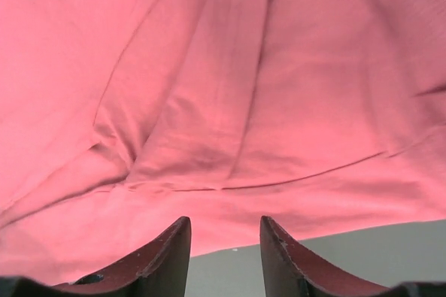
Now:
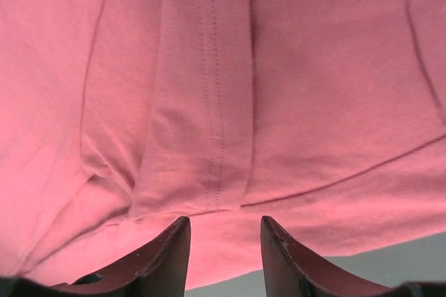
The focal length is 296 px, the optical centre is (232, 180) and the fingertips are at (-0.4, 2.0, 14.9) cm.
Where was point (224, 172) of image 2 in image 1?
[215, 157]
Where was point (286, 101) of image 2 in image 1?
[273, 110]
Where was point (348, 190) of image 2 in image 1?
[307, 186]
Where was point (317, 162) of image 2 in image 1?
[288, 161]
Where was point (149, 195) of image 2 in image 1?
[148, 166]
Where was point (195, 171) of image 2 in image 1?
[193, 152]
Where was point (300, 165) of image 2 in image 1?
[275, 161]
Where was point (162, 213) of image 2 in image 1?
[156, 182]
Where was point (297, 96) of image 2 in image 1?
[282, 108]
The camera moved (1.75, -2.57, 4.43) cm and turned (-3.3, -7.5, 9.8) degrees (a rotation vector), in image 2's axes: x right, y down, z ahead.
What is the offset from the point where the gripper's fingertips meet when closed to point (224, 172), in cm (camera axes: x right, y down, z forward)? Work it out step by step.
Same point in image 1: (215, 157)
Lens distortion: small
Corrected for the turn = (215, 157) rotated by (3.3, 7.5, -9.8) degrees = (248, 140)
Parallax in y = 140 - 172 = -32 px
Pixels from centre = 140 - 180 = -40 px
Depth = (focal length * move down - pixels from centre * move ahead) / parallax = (296 * (-2.57) - (-40) * 4.43) / (-32) = (-760.72 - (-177.2)) / (-32) = -583.52 / (-32) = 18.2 cm
Right of the camera = (x - centre x) * depth / focal length = (224 - 232) * 18.2 / 296 = -0.5 cm
Down from the camera = (y - centre y) * depth / focal length = (172 - 180) * 18.2 / 296 = -0.5 cm
Offset = (right, down, depth) - fingertips = (-0.5, -0.5, 18.2) - (-0.4, 2.0, 14.9) = (-0.1, -2.5, 3.3) cm
Between the fingers? no
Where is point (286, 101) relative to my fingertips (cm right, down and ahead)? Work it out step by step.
Same point in image 1: (273, 110)
Lens distortion: small
Corrected for the turn = (273, 110) rotated by (3.3, 7.5, -9.8) degrees = (300, 80)
Parallax in y = 80 - 101 = -21 px
Pixels from centre = 80 - 180 = -100 px
Depth = (focal length * move down - pixels from centre * move ahead) / parallax = (296 * (-2.57) - (-100) * 4.43) / (-21) = (-760.72 - (-443)) / (-21) = -317.72 / (-21) = 15.1 cm
Right of the camera = (x - centre x) * depth / focal length = (286 - 232) * 15.1 / 296 = 2.8 cm
Down from the camera = (y - centre y) * depth / focal length = (101 - 180) * 15.1 / 296 = -4.0 cm
Offset = (right, down, depth) - fingertips = (2.8, -4.0, 15.1) - (-0.4, 2.0, 14.9) = (3.2, -6.0, 0.2) cm
Between the fingers? no
